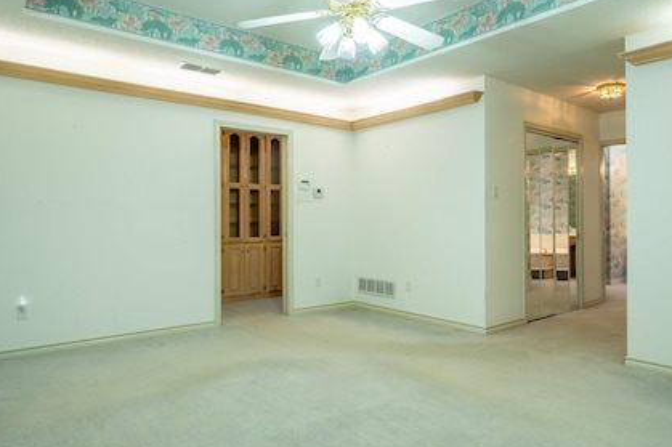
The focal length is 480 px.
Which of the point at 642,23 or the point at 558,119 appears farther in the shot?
the point at 558,119

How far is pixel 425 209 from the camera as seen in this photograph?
532 centimetres

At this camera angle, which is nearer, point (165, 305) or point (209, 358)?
point (209, 358)

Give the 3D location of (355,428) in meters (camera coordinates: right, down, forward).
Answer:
(0.11, 1.12, 2.65)

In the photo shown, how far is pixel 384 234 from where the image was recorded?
585cm

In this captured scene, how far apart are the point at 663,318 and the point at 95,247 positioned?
470cm

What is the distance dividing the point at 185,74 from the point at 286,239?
2.12m

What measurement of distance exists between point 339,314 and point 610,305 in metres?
3.49

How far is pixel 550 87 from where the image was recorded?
506 centimetres

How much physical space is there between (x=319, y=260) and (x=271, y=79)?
2229mm

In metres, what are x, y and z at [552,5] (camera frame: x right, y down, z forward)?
(1.49, -1.49, 3.24)

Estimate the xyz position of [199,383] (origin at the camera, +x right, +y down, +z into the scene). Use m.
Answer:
(-0.94, 1.11, 3.42)

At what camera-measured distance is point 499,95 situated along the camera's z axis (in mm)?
4825

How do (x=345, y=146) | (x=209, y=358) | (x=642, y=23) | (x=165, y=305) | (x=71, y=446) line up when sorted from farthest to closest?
(x=345, y=146), (x=165, y=305), (x=209, y=358), (x=642, y=23), (x=71, y=446)

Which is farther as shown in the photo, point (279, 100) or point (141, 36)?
point (279, 100)

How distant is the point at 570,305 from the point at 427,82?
3.19m

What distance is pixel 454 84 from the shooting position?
4.99m

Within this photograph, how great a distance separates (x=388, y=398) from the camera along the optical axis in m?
3.08

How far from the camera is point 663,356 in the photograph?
348 cm

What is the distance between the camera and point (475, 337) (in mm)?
4580

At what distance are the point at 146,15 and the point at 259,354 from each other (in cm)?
290

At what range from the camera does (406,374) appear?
11.6ft

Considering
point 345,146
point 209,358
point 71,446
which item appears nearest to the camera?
point 71,446
